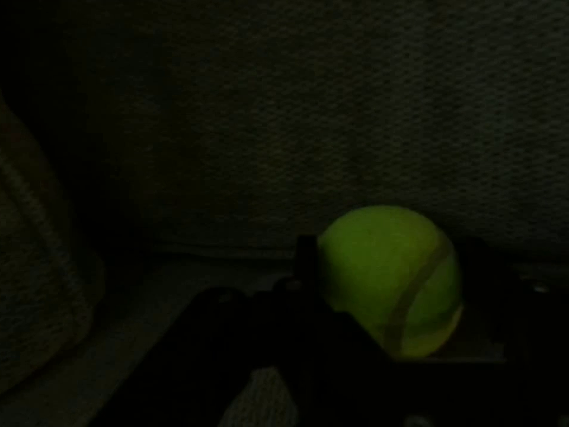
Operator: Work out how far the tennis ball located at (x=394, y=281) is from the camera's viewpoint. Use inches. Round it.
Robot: 6 in.
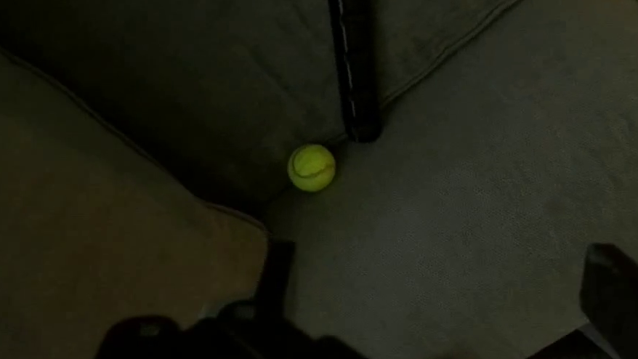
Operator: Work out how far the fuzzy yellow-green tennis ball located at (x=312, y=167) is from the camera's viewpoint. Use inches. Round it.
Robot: 27 in.
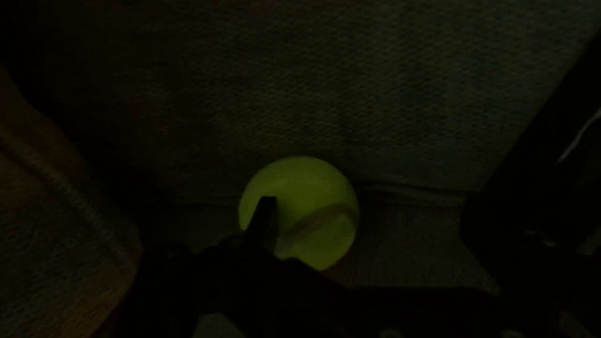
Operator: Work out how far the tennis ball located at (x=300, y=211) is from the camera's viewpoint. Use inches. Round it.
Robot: 6 in.
